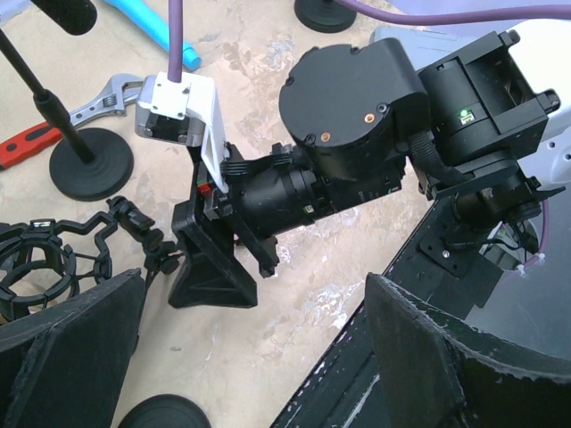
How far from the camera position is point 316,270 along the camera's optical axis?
1.653 ft

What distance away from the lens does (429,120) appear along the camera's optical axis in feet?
0.703

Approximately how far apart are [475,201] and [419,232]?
0.267 feet

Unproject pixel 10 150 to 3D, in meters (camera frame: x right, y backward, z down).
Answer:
(-0.375, -0.508, -0.087)

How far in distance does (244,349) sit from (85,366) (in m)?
0.384

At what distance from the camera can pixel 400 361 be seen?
10.7cm

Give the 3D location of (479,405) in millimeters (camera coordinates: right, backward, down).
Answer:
(35, -68, 34)

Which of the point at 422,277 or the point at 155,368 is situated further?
the point at 422,277

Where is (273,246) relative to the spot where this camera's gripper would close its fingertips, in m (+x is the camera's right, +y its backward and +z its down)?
(0.003, -0.150, 0.000)

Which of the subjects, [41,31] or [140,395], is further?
[41,31]

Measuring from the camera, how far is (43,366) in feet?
0.254

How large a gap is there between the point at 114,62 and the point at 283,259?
407 millimetres

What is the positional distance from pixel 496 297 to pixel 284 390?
0.991 feet

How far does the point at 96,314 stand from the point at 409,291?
45.8cm

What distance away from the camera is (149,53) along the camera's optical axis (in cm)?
60.5

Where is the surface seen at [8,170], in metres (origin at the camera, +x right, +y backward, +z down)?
(-0.379, -0.510, -0.059)

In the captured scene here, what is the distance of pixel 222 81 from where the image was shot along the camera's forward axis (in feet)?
1.964

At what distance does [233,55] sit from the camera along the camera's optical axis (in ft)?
2.033

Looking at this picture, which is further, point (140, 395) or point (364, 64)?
point (140, 395)

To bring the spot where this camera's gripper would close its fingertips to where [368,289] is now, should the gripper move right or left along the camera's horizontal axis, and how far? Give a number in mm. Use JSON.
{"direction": "right", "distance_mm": 42}

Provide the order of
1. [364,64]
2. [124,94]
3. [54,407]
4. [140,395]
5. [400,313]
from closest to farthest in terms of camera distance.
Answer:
[54,407] → [400,313] → [364,64] → [140,395] → [124,94]

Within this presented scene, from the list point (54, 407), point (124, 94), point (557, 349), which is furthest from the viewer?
point (124, 94)

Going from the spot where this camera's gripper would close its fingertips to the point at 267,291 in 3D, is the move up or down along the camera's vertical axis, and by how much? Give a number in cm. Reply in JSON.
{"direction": "down", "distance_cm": 7.3}

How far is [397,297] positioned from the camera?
0.114 metres

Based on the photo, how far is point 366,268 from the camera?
512 mm

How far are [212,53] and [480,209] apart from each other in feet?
1.512

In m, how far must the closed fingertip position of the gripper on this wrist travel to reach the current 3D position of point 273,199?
0.115
